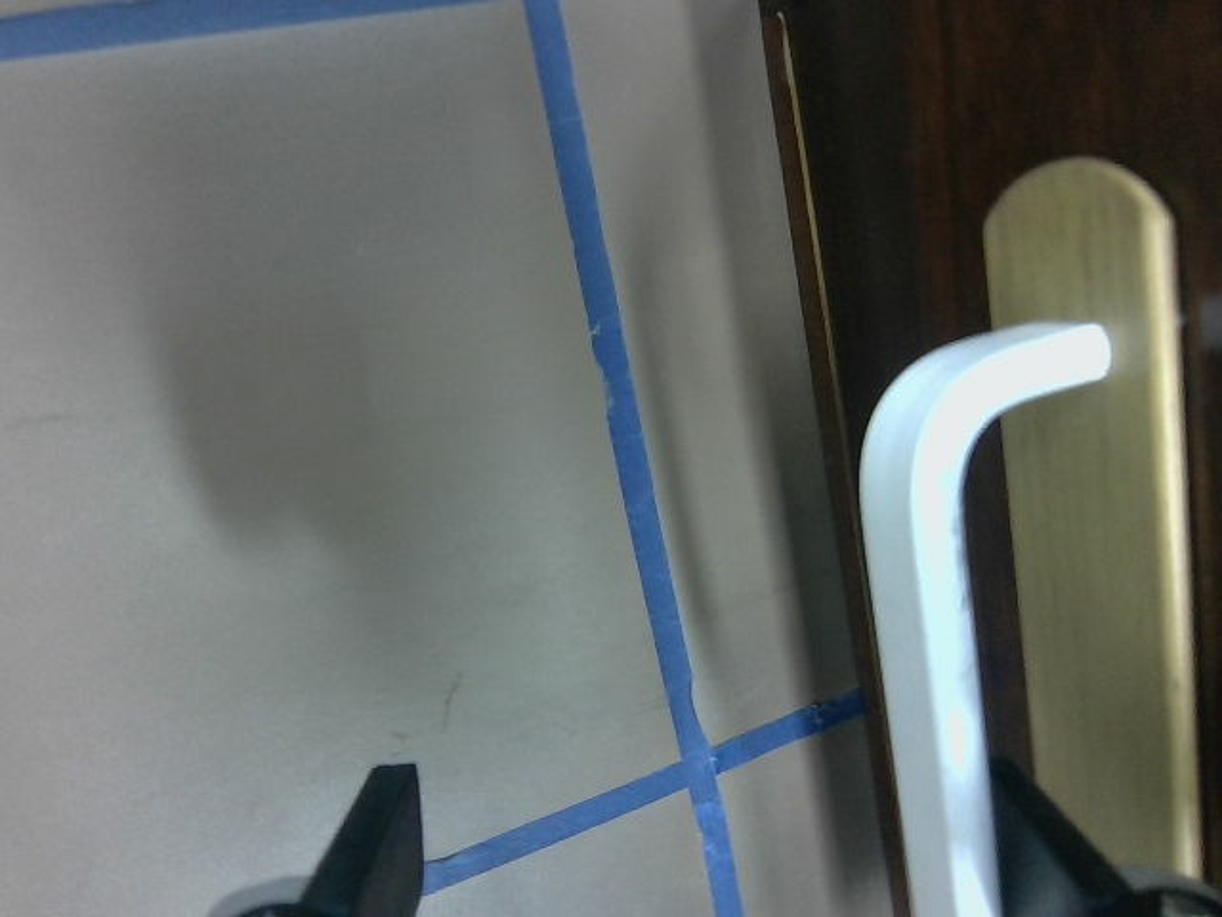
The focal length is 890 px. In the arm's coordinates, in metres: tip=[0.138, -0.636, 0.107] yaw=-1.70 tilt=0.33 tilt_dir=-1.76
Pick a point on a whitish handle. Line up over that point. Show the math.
Whitish handle: pixel (936, 574)
Going straight down, the gripper lands at: (538, 609)
Offset right in the picture ≈ 0.032 m
Offset up in the picture ≈ 0.041 m
Picture right, in the arm's axes = (cos(yaw), sin(yaw)) = (cos(-1.70), sin(-1.70)) = (-0.129, -0.992)
Picture up, in the arm's axes = (-sin(yaw), cos(yaw)) = (0.992, -0.129)
Move = offset right × picture right + offset up × picture up = 0.032 × (-0.129, -0.992) + 0.041 × (0.992, -0.129) = (0.037, -0.037) m
New position = tip + move = (0.138, -0.636) + (0.037, -0.037) = (0.175, -0.673) m
Length of the move = √(0.037² + (-0.037)²) = 0.052 m
Lined up already (within 0.02 m)? 0.052 ≥ 0.02, so no
